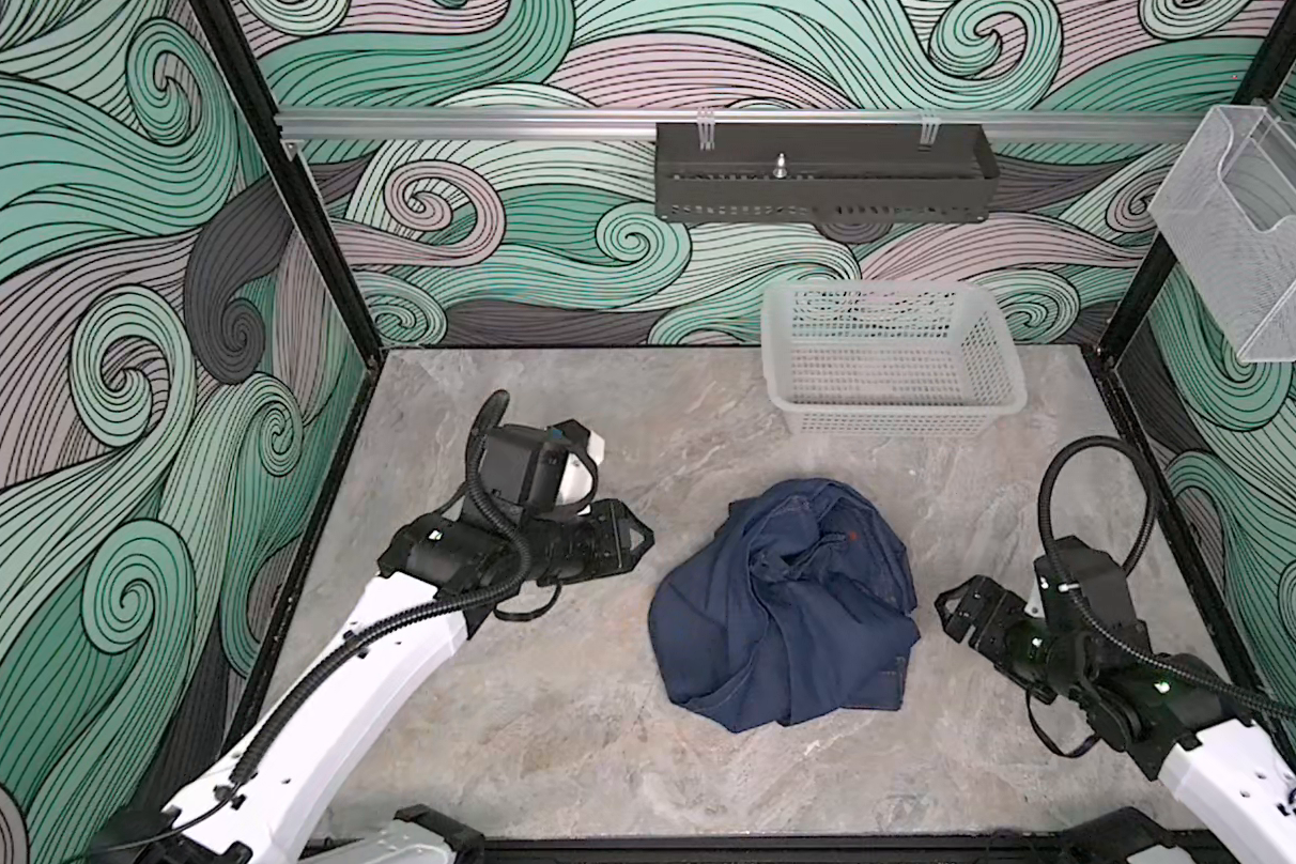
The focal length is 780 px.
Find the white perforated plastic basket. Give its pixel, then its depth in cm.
(843, 356), 123.9 cm
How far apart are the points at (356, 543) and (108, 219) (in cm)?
46.7
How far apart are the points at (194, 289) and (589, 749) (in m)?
0.67
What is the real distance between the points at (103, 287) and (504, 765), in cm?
61.7
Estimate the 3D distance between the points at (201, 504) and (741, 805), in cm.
67.9
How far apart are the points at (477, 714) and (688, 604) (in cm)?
26.6
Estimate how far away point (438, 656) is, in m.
0.52
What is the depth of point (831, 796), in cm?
81.7
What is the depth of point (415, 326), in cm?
125.8
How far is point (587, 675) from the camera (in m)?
0.90
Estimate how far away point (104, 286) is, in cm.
73.2
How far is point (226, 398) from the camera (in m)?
0.92
